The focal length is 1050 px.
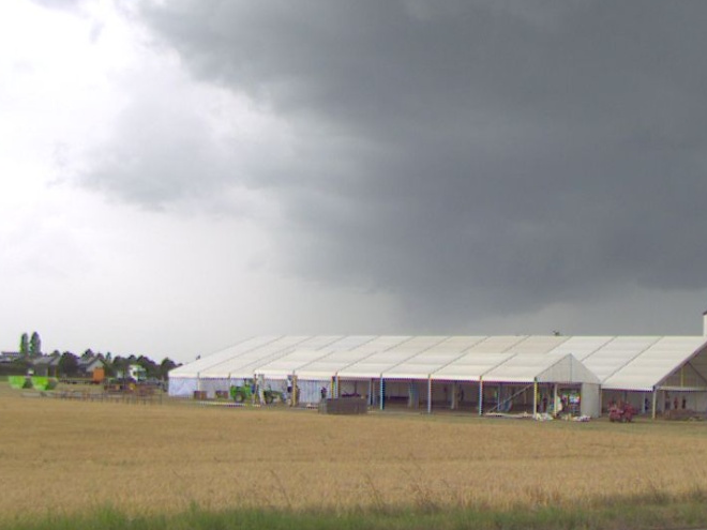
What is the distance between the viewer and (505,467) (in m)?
20.0

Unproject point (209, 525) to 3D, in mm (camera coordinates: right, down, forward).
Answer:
(-1473, 2555, 10640)

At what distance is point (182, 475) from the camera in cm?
1702

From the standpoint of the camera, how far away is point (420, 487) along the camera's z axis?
614 inches

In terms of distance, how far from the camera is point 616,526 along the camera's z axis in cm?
1199

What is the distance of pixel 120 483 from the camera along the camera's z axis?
1560 cm

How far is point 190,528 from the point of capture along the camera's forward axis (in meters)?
10.3

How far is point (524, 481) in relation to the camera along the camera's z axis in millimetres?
18159

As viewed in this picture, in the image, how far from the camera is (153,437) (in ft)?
102

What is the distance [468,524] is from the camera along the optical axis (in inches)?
454
